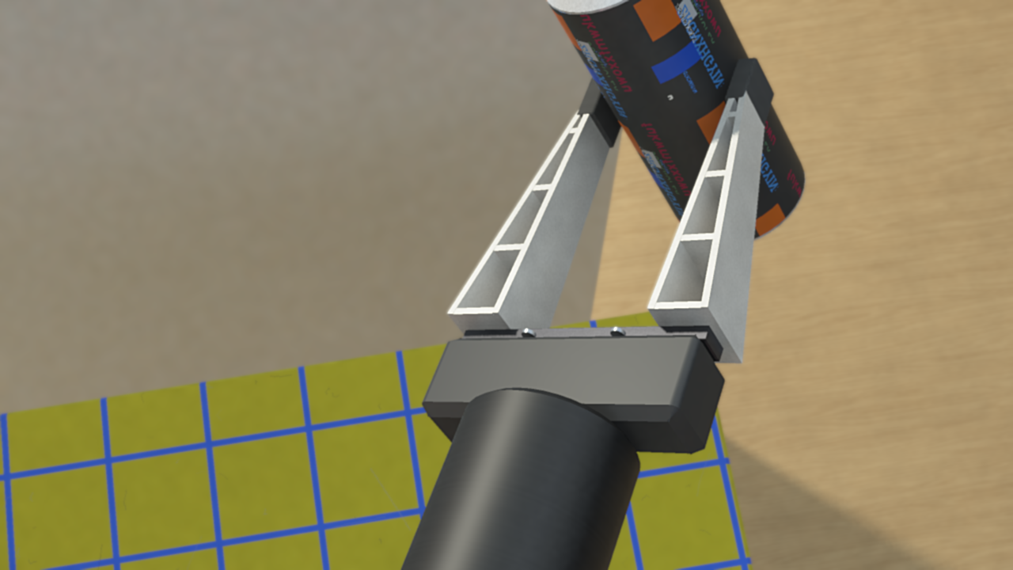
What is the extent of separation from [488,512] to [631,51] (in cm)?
17.4

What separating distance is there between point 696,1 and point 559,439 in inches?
6.54

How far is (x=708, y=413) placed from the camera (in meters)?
0.473

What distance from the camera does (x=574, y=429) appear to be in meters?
0.458

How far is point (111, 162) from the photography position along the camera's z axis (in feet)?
3.333

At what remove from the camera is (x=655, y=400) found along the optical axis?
1.511 ft

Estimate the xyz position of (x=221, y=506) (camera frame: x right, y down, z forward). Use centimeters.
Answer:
(-15.2, 11.8, 81.6)

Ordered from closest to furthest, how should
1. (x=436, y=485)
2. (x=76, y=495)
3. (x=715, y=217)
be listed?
(x=436, y=485) < (x=715, y=217) < (x=76, y=495)

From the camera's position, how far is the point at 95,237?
3.702 feet

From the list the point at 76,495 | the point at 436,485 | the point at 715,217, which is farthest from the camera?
the point at 76,495

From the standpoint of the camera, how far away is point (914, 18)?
1.826 metres

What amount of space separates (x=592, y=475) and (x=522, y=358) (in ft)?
0.191

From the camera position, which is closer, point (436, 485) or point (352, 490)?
point (436, 485)

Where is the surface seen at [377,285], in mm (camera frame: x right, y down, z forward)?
(-112, 0, 1329)

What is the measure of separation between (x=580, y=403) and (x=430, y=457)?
36.8 centimetres

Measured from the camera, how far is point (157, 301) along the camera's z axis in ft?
4.189

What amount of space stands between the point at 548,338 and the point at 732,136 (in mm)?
95

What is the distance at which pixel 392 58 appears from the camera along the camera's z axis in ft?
3.094

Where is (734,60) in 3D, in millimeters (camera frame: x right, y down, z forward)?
(81, -80, 546)

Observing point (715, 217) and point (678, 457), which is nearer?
point (715, 217)

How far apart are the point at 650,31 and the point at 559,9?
1.26 inches

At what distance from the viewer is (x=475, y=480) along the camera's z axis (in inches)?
17.75
